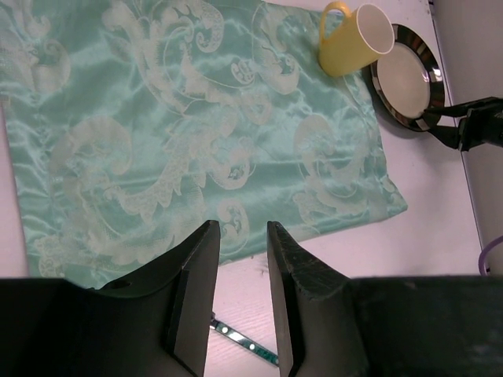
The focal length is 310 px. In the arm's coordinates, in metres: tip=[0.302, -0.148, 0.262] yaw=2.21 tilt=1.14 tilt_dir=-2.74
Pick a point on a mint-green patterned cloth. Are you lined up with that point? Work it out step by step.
Mint-green patterned cloth: pixel (197, 133)
Going straight down, the gripper lands at: (155, 242)
Offset right in the picture: about 0.046 m
Offset up in the picture: about 0.144 m
Picture right, in the arm's axes = (cos(yaw), sin(yaw)) = (cos(2.21), sin(2.21)) = (-0.597, 0.803)
Picture up, in the arm's axes = (-sin(yaw), cos(yaw)) = (-0.803, -0.597)
Move = offset right * picture right + offset up * picture up = 0.046 * (-0.597, 0.803) + 0.144 * (-0.803, -0.597) = (-0.143, -0.049) m
New position = tip + move = (0.302, -0.148) + (-0.143, -0.049) = (0.159, -0.197) m
Distance to move = sqrt((-0.143)^2 + (-0.049)^2) = 0.151 m
Lined up (within 0.02 m)? 0.151 >= 0.02, so no
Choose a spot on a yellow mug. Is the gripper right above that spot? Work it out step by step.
Yellow mug: pixel (357, 40)
Going straight down, the gripper lands at: (155, 242)
Offset right in the picture: about 0.255 m
Offset up in the picture: about 0.293 m
Picture right, in the arm's axes = (cos(yaw), sin(yaw)) = (cos(2.21), sin(2.21)) = (-0.597, 0.803)
Picture up, in the arm's axes = (-sin(yaw), cos(yaw)) = (-0.803, -0.597)
Move = offset right * picture right + offset up * picture up = 0.255 * (-0.597, 0.803) + 0.293 * (-0.803, -0.597) = (-0.388, 0.030) m
New position = tip + move = (0.302, -0.148) + (-0.388, 0.030) = (-0.086, -0.118) m
Distance to move = sqrt((-0.388)^2 + 0.030^2) = 0.389 m
Lined up (within 0.02 m)? 0.389 >= 0.02, so no
